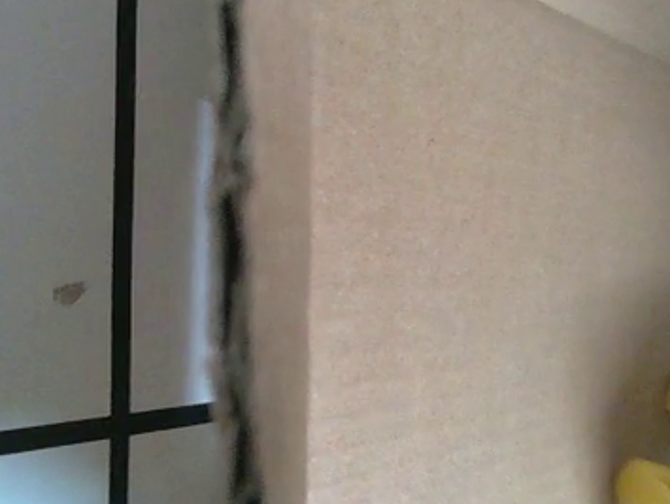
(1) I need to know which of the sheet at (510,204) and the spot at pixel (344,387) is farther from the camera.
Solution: The sheet at (510,204).
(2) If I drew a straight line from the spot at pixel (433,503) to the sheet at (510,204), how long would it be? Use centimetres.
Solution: 7.7 cm.
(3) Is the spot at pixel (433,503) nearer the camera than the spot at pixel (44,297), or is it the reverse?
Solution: The spot at pixel (44,297).
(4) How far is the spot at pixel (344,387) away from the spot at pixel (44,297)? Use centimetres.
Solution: 6.5 cm.
